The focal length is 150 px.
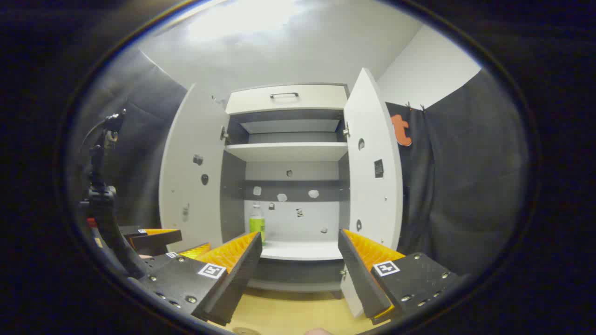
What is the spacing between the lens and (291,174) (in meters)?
0.779

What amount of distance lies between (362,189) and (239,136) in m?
0.579

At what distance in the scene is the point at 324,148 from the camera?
545mm

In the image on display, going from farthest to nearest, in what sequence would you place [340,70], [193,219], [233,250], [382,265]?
[340,70], [193,219], [233,250], [382,265]

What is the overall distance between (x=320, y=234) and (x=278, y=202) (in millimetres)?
301

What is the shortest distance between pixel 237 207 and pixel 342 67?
2.227 m

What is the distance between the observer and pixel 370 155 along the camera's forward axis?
12.98 inches

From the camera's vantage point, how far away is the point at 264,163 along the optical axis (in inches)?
31.14

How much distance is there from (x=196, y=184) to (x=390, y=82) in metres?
2.287

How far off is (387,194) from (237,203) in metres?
0.632

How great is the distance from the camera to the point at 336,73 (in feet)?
5.505

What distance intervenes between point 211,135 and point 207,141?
0.102 feet

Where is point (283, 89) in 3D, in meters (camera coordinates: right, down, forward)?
(-0.063, -0.395, 0.547)

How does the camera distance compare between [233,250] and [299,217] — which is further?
[299,217]

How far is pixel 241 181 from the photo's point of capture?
72.0cm

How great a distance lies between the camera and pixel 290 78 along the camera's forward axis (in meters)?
1.797

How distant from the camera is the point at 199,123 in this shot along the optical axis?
33.5cm

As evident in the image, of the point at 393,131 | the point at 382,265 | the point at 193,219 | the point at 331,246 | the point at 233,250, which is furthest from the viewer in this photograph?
the point at 331,246

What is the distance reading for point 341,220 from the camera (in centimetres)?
67.6

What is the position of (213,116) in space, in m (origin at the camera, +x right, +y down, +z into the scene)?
(-0.282, -0.206, 0.408)

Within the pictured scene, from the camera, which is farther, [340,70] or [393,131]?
[340,70]

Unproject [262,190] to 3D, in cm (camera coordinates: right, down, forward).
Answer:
(-19.0, 11.8, 77.0)

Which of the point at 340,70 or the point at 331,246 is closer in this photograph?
the point at 331,246
